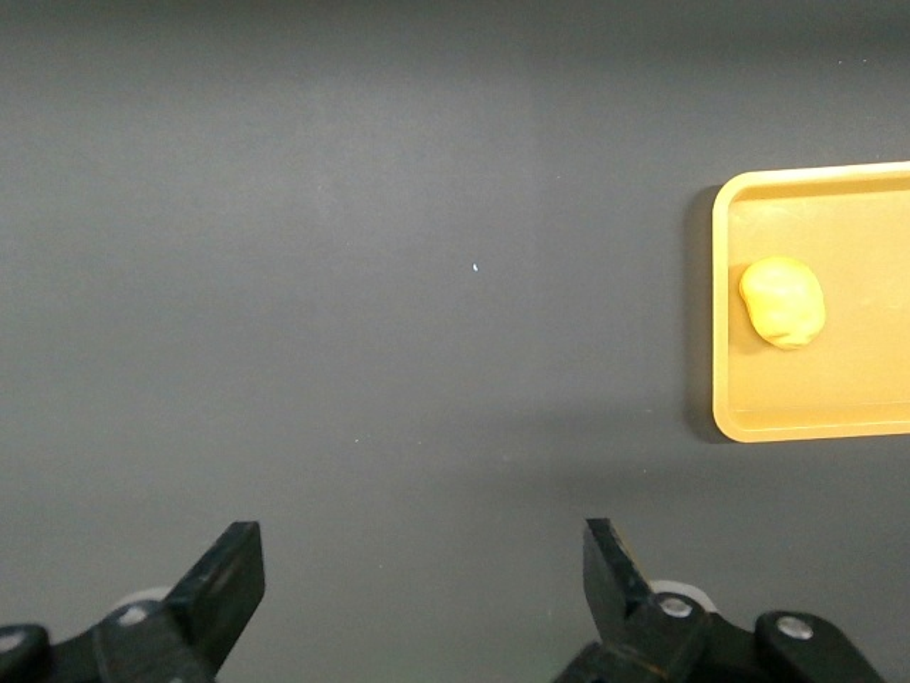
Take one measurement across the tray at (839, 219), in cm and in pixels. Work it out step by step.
Physical span ~ 25.8 cm
Edges: (811, 170), (811, 437)
Span in pixels = 437 - 170 = 267 px
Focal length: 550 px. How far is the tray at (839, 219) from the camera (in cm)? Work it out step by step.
Distance = focal length * physical span / span in pixels = 550 * 25.8 / 267 = 53.1 cm
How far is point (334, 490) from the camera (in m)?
0.60
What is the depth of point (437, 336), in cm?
57.4
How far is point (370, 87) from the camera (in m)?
0.54
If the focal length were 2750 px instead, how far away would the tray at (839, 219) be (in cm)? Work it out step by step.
Distance = focal length * physical span / span in pixels = 2750 * 25.8 / 267 = 265.7 cm
